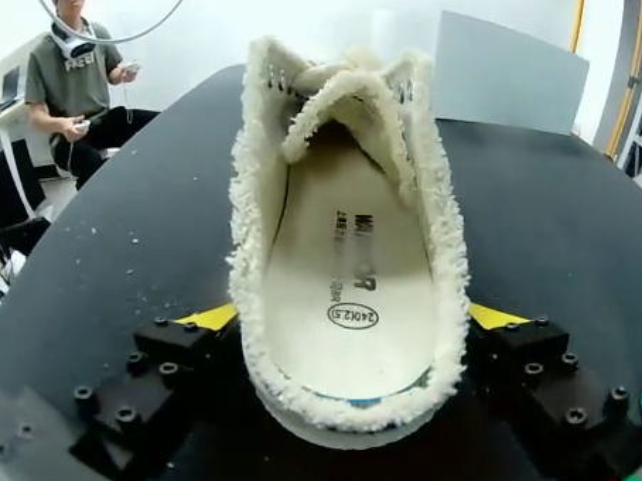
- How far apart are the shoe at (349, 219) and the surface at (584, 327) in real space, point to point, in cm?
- 14.3 centimeters
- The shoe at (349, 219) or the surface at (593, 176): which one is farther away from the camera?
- The surface at (593, 176)
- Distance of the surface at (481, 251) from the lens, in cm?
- 16.0 centimeters
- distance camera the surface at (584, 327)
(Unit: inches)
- 4.3 inches
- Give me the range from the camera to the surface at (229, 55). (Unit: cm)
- 126.4 centimeters
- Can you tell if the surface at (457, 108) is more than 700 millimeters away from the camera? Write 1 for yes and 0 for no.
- 0
